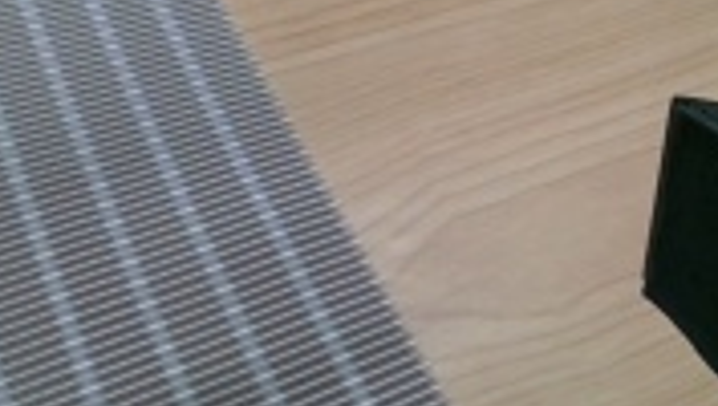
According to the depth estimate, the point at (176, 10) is 6.9 inches from the camera.
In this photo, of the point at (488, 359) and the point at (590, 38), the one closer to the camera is the point at (488, 359).
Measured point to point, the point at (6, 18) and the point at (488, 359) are 4.3 inches apart.
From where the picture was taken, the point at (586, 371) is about 6.1 inches away.
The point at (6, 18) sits 6.4 inches from the camera.
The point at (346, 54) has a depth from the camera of 7.1 inches.
